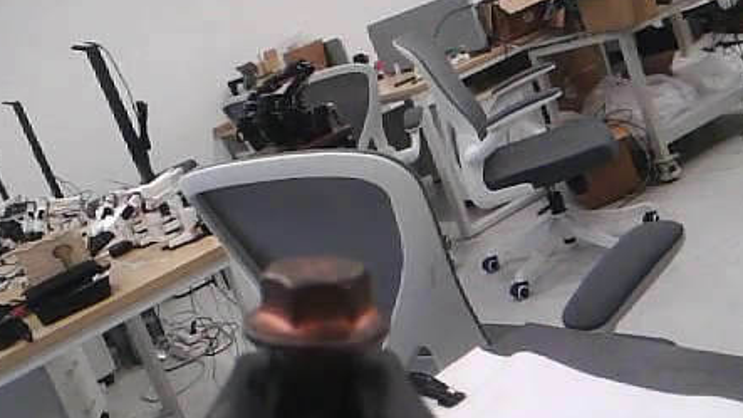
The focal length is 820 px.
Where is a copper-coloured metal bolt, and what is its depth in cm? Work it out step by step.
Location: (316, 297)
Edge pixels: (262, 301), (373, 303)
Apparent span = √((373 − 262)² + (303 − 301)²) = 111 px
Physical span ≈ 1.5 cm
Distance = focal length × physical span / apparent span = 820 × 1.5 / 111 = 11.1 cm
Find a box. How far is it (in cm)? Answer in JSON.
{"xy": [621, 2], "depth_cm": 315.1}
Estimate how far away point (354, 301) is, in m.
0.110
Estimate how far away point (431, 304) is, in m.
1.076
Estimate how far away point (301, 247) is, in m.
1.225
